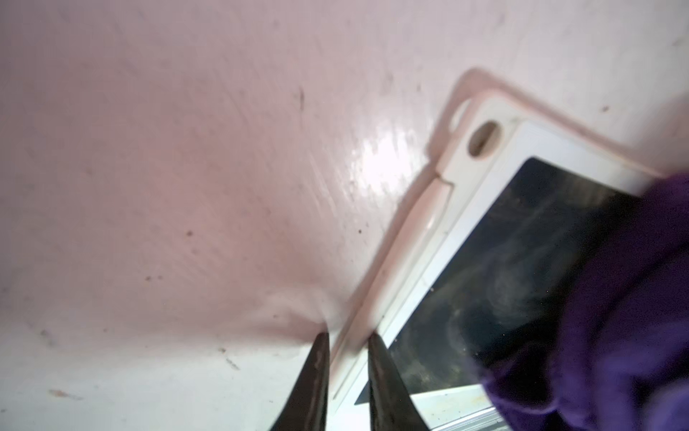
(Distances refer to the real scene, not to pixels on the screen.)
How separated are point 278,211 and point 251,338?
0.183 feet

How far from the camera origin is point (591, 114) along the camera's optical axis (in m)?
0.061

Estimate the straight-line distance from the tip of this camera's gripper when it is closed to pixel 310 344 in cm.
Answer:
1.6

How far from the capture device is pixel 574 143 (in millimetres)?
64

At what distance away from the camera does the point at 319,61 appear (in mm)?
45

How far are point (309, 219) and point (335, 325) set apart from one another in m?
0.052

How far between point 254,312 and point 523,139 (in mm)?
93

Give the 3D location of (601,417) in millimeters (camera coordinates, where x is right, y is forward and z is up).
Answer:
(107, 100, -80)

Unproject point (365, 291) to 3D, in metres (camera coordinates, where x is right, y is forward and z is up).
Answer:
(0.008, 0.088, -0.027)

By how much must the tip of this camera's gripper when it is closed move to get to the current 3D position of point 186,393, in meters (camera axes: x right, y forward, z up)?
(-0.068, 0.007, -0.022)

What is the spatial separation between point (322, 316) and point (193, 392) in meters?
0.068

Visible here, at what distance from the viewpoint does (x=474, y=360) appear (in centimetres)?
13.3

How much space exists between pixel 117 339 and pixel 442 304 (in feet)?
0.369

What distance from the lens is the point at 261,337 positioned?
0.299 feet

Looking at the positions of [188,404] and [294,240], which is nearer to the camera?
[294,240]

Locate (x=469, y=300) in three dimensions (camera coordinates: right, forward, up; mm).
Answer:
(51, 99, -34)

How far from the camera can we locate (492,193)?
6.8 cm

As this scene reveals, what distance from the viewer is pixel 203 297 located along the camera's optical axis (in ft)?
0.242

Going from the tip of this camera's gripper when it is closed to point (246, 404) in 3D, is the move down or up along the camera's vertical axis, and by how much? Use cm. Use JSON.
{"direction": "down", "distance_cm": 3.9}

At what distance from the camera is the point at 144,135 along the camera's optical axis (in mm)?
46

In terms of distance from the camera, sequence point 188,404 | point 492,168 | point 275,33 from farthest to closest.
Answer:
point 188,404
point 492,168
point 275,33

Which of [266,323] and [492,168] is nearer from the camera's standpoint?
[492,168]

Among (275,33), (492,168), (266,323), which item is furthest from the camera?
(266,323)

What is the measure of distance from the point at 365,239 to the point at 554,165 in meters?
0.056

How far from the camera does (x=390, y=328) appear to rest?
9.6 centimetres

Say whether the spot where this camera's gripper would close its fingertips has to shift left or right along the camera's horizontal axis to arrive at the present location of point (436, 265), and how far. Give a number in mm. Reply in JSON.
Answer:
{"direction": "right", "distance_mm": 31}

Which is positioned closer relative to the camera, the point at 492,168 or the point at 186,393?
the point at 492,168
